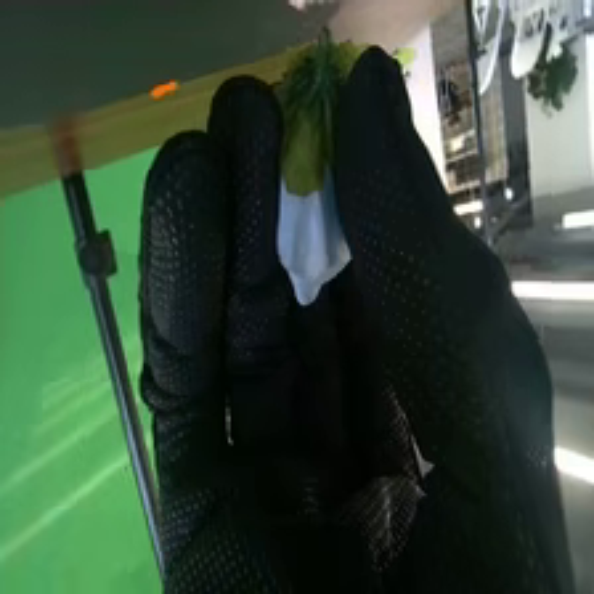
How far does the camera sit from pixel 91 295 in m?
0.35

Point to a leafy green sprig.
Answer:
(311, 125)

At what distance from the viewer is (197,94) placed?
12.25 inches

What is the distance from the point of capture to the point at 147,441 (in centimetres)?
38.6

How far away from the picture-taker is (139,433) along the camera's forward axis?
380mm

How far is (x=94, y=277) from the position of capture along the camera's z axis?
34.5 centimetres

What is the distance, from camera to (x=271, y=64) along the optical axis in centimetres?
33.7
